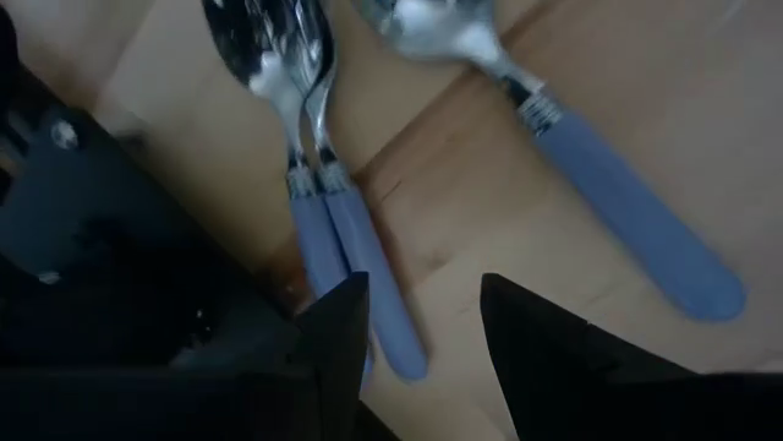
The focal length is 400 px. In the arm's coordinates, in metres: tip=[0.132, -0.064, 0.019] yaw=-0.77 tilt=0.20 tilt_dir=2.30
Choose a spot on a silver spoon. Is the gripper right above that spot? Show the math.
Silver spoon: at (431, 28)
Spot straight below the gripper: (442, 245)
Error right in the image ≈ -0.005 m
Error up in the image ≈ 0.069 m
Image right, in the arm's axes = (cos(yaw), sin(yaw)) = (cos(-0.77), sin(-0.77)) = (0.718, -0.696)
Image up, in the arm's axes = (-sin(yaw), cos(yaw)) = (0.696, 0.718)
Move = error right × image right + error up × image up = -0.005 × (0.718, -0.696) + 0.069 × (0.696, 0.718) = (0.044, 0.053) m
Target = tip + move = (0.132, -0.064) + (0.044, 0.053) = (0.176, -0.011) m
Length of the move = √(0.044² + 0.053²) = 0.069 m
Lined up (within 0.02 m)? 0.069 ≥ 0.02, so no
